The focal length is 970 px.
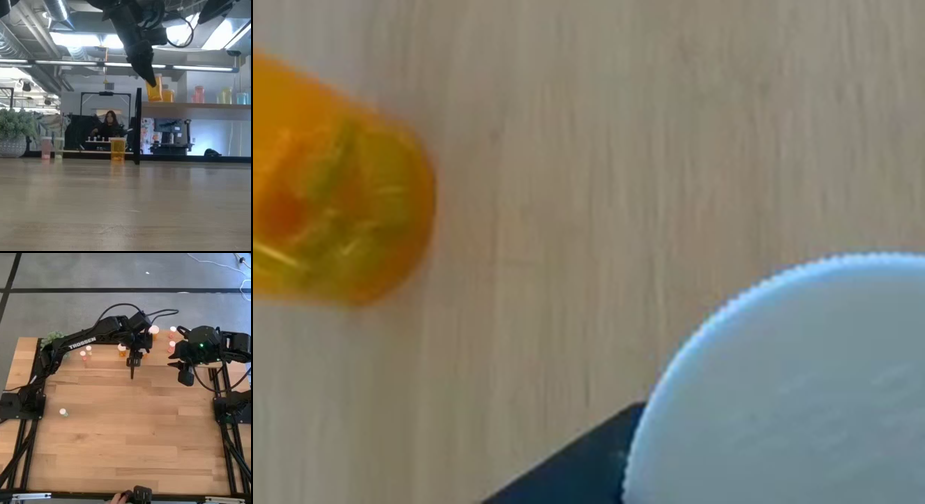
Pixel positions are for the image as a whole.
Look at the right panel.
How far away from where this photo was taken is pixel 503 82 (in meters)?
0.197

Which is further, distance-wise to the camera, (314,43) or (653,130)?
(314,43)

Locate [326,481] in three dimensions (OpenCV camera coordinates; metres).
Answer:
(-0.049, 0.044, 0.198)

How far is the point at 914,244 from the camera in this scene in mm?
157

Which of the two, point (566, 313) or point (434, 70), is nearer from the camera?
point (566, 313)

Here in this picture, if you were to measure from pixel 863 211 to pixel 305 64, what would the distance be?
0.398ft

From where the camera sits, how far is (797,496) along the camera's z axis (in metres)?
0.083

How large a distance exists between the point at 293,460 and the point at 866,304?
14.7cm

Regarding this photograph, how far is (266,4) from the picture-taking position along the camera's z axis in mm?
222

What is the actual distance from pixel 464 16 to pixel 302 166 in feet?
0.166

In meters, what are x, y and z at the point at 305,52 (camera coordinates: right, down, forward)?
(-0.057, -0.041, 0.217)

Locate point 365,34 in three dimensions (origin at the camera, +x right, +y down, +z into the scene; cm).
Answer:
(-4.4, -4.4, 21.2)

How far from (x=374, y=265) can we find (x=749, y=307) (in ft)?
0.386

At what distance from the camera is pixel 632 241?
0.591ft

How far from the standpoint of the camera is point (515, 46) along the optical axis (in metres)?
0.197

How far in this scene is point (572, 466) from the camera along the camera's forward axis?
0.088 meters

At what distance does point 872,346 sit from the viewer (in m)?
0.084

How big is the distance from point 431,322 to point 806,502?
123 millimetres

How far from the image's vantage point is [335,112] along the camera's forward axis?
0.600ft

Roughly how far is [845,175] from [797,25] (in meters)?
0.030
